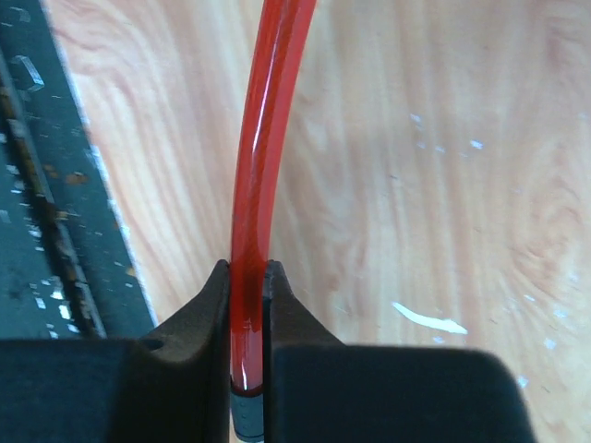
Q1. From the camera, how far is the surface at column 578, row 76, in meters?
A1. 0.153 meters

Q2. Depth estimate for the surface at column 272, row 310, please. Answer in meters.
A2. 0.094 meters

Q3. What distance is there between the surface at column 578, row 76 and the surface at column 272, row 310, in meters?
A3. 0.145 meters

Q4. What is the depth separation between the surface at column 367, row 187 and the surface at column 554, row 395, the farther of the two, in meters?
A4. 0.033 meters

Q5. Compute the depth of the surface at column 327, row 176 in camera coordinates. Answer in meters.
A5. 0.151 meters

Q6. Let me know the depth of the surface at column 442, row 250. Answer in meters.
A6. 0.163 meters

